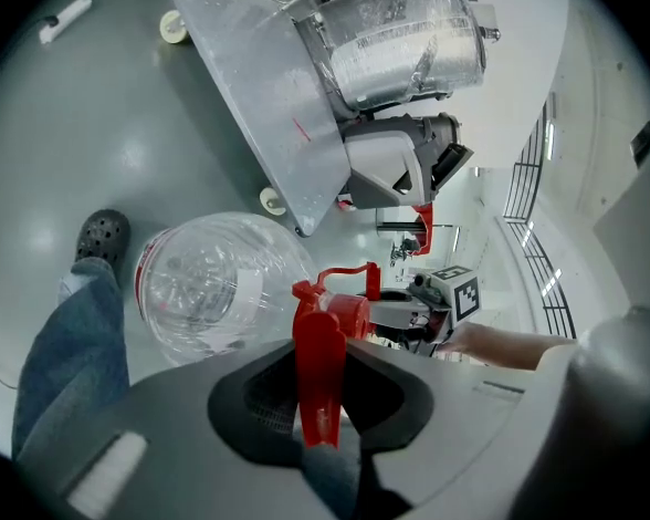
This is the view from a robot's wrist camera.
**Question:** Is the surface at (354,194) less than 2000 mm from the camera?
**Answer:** yes

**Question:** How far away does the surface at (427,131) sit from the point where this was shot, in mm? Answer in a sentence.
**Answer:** From the viewpoint of this photo, the surface at (427,131) is 697 mm away.

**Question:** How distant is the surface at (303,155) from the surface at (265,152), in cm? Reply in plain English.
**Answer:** Straight-line distance, the surface at (265,152) to the surface at (303,155): 19.1 cm.

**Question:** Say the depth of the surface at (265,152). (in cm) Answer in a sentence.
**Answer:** Measured from the camera, the surface at (265,152) is 42.6 cm away.

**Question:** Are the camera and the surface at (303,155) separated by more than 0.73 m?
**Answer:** no

